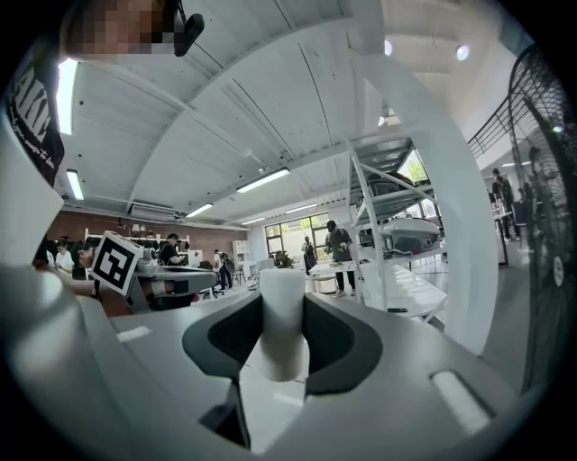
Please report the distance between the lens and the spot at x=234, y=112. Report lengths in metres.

1.295 m

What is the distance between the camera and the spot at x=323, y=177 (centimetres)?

340.5 cm

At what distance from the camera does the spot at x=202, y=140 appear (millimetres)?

1606 mm

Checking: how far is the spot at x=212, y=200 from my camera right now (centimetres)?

335.3 cm

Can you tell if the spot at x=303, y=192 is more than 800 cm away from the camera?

no

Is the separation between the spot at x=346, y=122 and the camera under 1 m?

no

